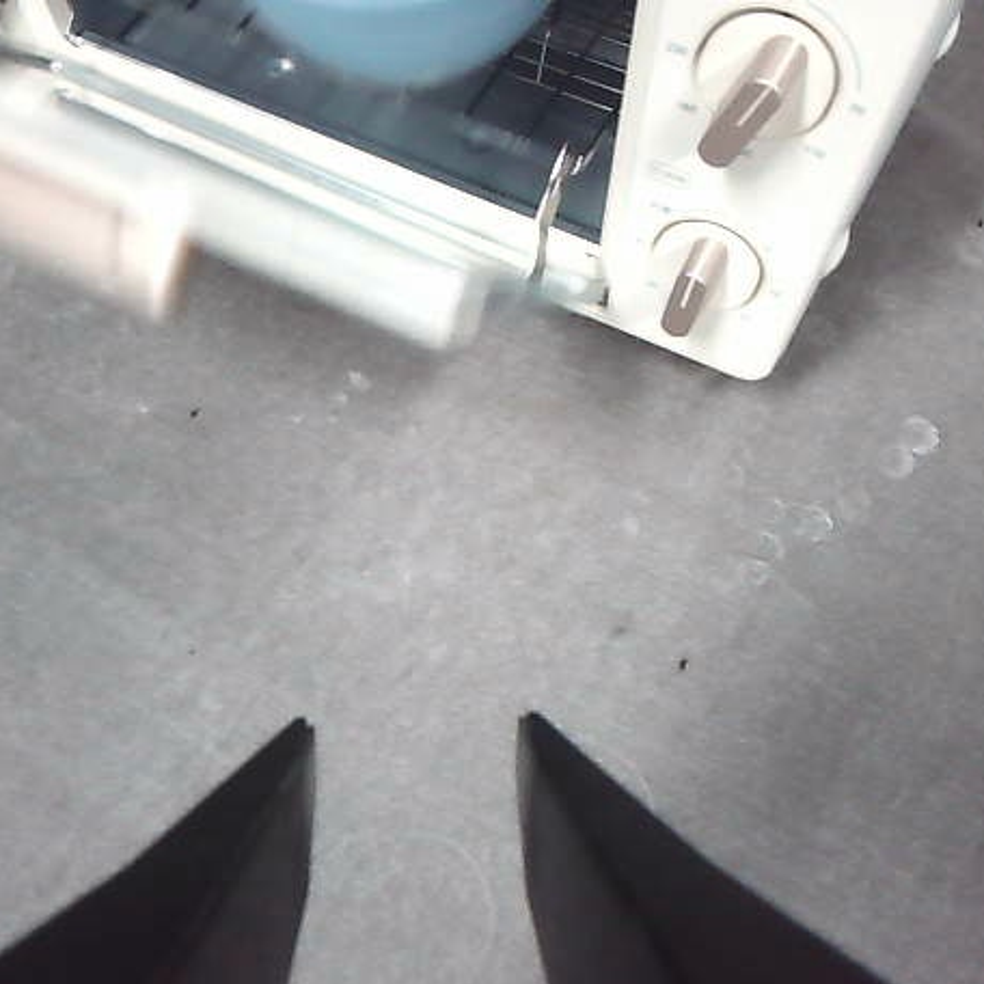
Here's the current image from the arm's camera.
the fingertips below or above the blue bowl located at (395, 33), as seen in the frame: Below
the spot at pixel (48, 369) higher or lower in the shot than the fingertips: Higher
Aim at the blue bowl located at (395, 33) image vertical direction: Up
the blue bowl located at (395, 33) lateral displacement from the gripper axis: Left by 0.5 cm
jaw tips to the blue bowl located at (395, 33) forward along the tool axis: 21.1 cm
